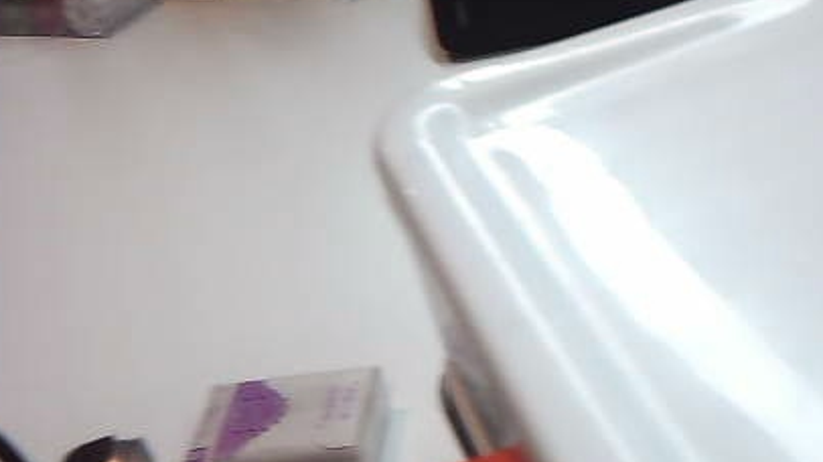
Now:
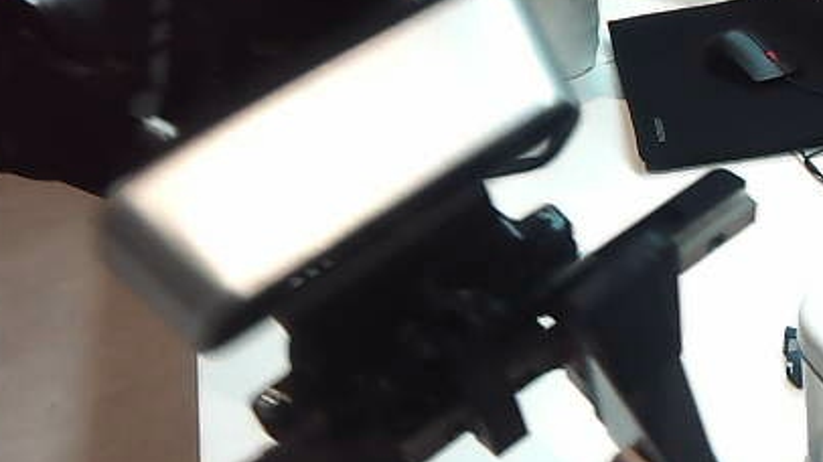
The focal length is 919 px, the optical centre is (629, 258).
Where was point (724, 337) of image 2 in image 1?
hidden
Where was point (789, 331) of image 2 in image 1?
hidden
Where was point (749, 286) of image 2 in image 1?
hidden
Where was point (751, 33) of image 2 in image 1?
out of view
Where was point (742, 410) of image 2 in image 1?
hidden
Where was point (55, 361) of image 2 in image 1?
out of view
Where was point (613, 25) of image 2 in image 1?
out of view
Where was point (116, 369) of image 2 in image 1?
out of view
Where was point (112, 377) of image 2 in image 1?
out of view
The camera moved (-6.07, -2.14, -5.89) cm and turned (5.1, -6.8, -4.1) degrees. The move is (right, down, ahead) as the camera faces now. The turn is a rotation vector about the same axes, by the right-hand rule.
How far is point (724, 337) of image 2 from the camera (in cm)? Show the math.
Same point in image 1: hidden, so can't triangulate
Estimated depth ≈ 60.3 cm
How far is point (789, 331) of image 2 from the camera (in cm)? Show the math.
Same point in image 1: hidden, so can't triangulate
Estimated depth ≈ 59.7 cm
